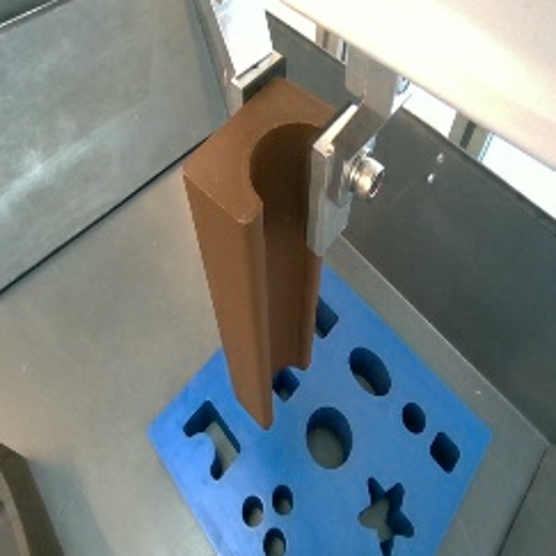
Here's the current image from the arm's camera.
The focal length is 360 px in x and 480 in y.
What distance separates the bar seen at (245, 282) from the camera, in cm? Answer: 11.9
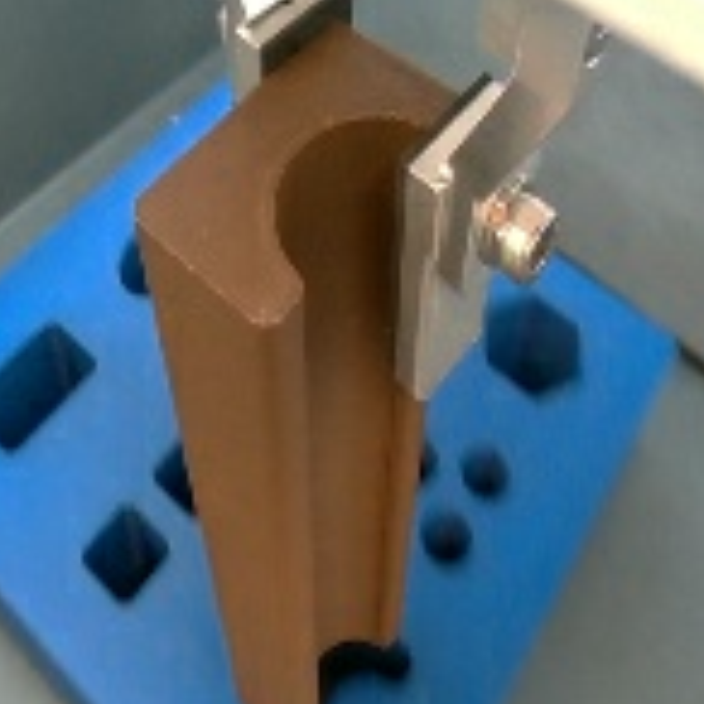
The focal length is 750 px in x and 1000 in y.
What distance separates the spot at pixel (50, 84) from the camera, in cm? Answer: 39.4
